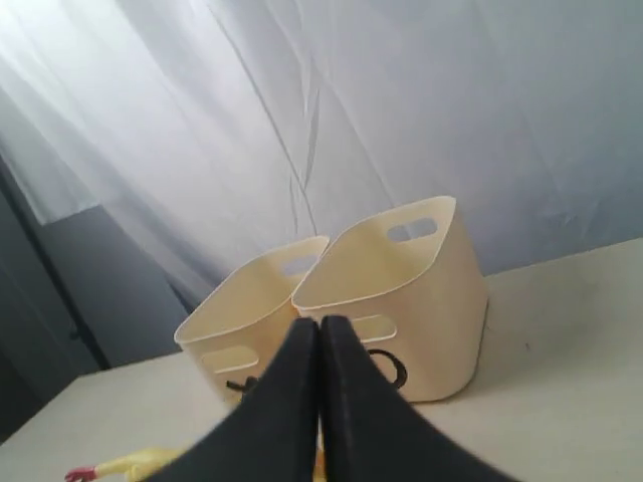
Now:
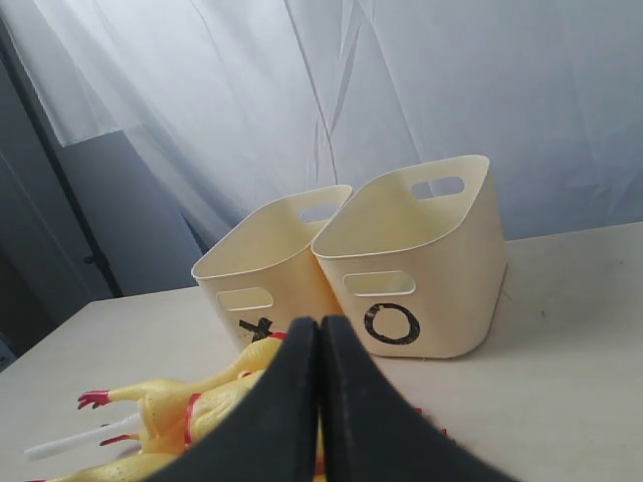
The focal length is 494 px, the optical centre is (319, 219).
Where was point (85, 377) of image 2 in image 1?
[73, 460]
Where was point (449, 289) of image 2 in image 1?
[430, 329]
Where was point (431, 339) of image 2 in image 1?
[419, 382]
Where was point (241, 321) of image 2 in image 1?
[228, 382]
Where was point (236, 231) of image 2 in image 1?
[218, 291]
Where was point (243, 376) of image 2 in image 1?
hidden
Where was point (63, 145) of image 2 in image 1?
[43, 223]
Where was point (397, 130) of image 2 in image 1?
[368, 178]
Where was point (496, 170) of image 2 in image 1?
[468, 208]
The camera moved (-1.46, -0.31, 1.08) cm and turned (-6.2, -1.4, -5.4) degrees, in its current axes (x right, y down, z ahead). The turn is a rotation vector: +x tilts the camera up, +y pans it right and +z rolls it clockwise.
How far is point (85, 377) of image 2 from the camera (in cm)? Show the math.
In image 1: (73, 460)
Lens distortion: small
With the camera's turn undone = (73, 460) rotated by (6.2, 1.4, 5.4) degrees = (80, 373)
Parallax in x = 80 - 85 = -5 px, too small to triangulate
Depth by eye ≈ 82.3 cm
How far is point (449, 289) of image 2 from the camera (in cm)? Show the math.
In image 1: (430, 329)
Lens distortion: small
With the camera's turn undone = (430, 329) rotated by (6.2, 1.4, 5.4) degrees = (432, 285)
Parallax in x = 432 - 449 = -17 px
Pixels from centre = 432 - 319 = 113 px
Depth = (focal length × move right - pixels from centre × move ahead) / parallax = (494 × (-1.46) - 113 × 1.08) / (-17) = (-721.24 - 122.04) / (-17) = -843.28 / (-17) = 49.6 cm
